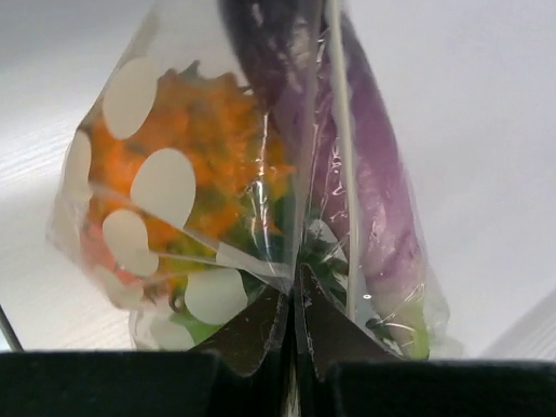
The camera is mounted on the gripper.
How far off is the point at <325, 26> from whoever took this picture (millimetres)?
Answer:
153 millimetres
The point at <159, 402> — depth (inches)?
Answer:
1.2 inches
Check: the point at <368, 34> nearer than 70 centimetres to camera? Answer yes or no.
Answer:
yes
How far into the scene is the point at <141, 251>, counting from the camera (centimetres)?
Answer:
14.9 centimetres
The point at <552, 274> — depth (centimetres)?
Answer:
41.5 centimetres
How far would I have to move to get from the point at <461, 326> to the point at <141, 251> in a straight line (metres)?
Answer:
0.335 metres
